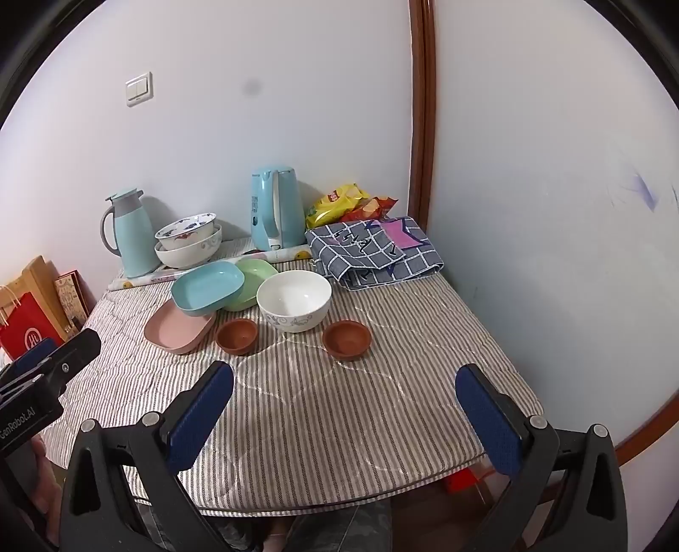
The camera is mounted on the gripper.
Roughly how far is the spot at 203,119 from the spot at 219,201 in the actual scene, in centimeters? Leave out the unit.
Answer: 24.9
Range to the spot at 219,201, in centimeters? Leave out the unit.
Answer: 66.2
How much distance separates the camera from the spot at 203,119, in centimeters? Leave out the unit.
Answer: 51.9
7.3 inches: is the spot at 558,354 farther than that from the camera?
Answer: Yes
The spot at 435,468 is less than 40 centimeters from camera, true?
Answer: Yes
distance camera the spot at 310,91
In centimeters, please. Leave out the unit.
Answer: 55.4
